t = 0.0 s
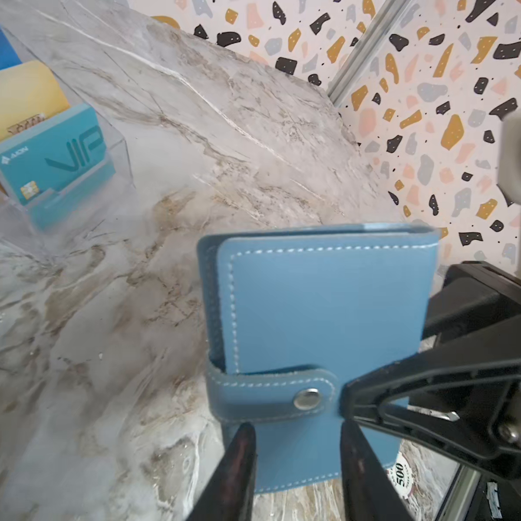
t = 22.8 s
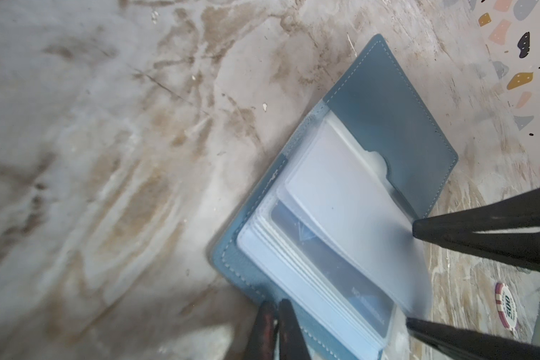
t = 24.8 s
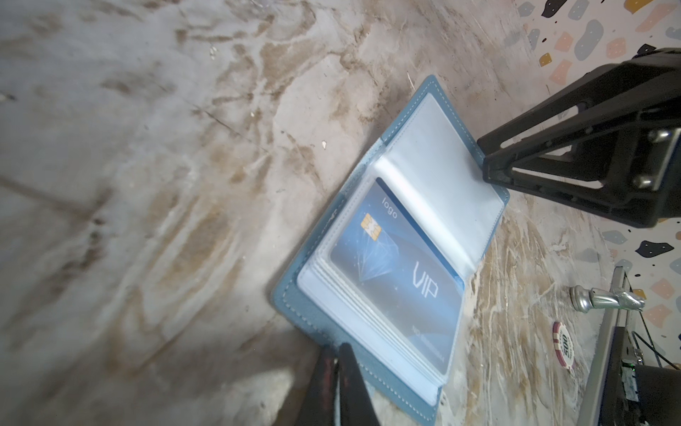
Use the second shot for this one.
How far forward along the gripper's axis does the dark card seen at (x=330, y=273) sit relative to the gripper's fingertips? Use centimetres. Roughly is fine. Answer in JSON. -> {"result_cm": 2}
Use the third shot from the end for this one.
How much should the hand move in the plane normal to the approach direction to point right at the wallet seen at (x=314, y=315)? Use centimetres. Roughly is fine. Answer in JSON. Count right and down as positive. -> {"right_cm": 1, "down_cm": -3}
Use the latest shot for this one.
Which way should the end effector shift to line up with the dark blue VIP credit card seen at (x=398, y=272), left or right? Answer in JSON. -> {"result": "right"}
